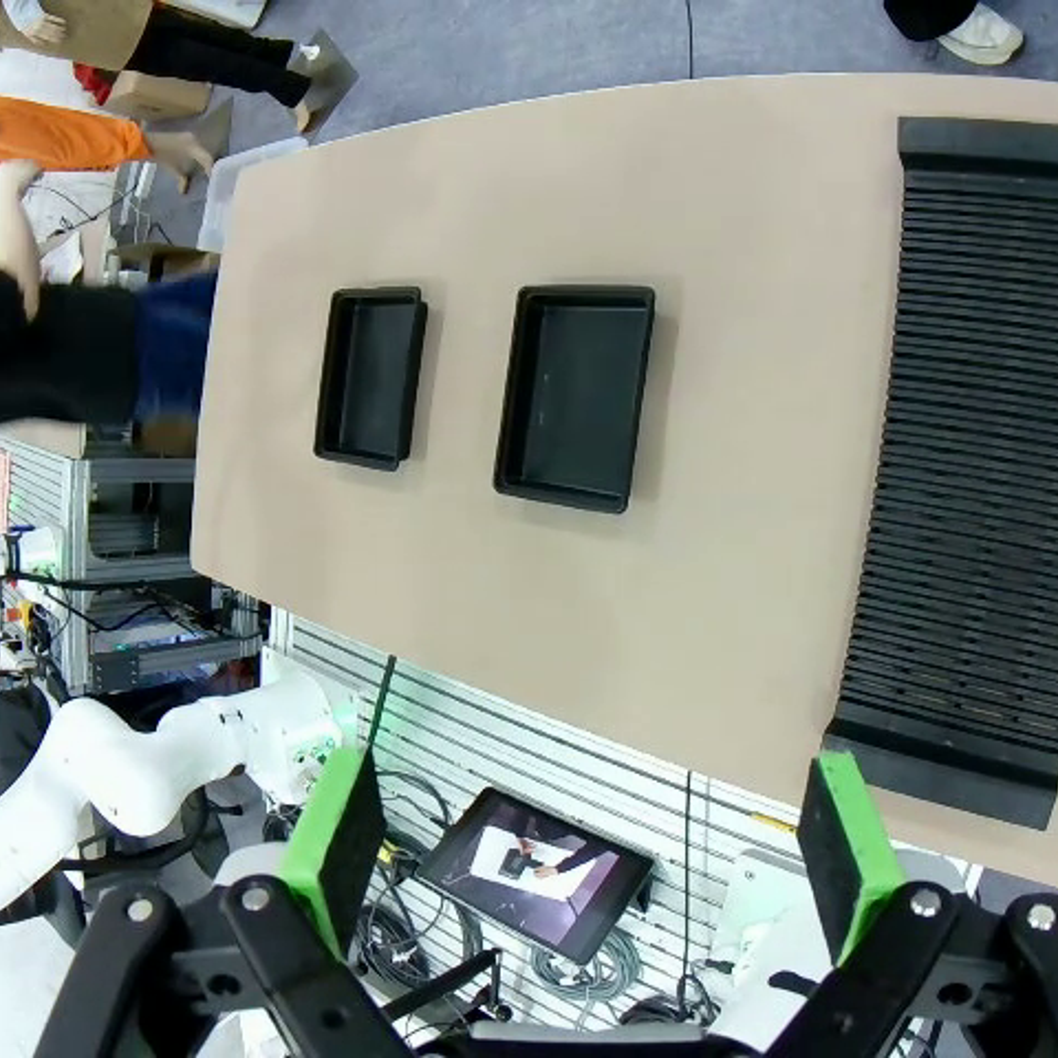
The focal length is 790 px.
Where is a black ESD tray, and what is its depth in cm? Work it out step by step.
Position in the image: (567, 446)
Edges: (559, 504), (588, 287)
Span in pixels = sqrt((588 - 559)^2 + (504 - 287)^2) = 219 px
Actual span: about 19.1 cm
Distance from the camera = focal length * actual span / span in pixels = 790 * 19.1 / 219 = 68.9 cm
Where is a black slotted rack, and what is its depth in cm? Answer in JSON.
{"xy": [992, 523], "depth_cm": 49.1}
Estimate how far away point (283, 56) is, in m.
1.98
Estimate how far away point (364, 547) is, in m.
0.86
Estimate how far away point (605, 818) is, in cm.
87.0
